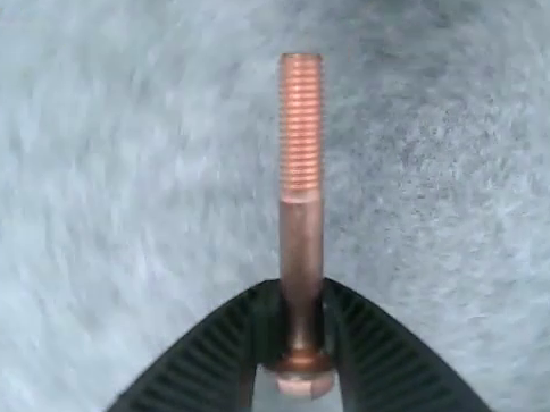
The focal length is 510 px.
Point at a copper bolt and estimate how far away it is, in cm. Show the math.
Pixel: (300, 70)
Endpoints: (303, 55), (303, 373)
Size in the image = 373 - 55 = 318 px
True size: about 7.3 cm
Depth = focal length * true size / size in the image = 510 * 7.3 / 318 = 11.7 cm
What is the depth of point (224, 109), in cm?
20.5
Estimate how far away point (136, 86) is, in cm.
20.1
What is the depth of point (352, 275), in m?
0.232
